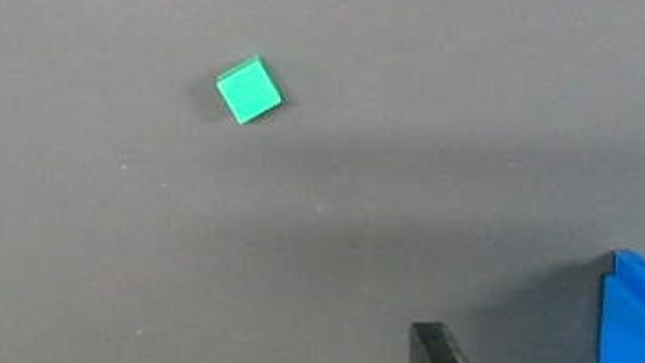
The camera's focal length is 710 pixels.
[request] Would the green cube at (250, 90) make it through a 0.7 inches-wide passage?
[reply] nope
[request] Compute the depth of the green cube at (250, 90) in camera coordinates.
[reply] 20.6 inches
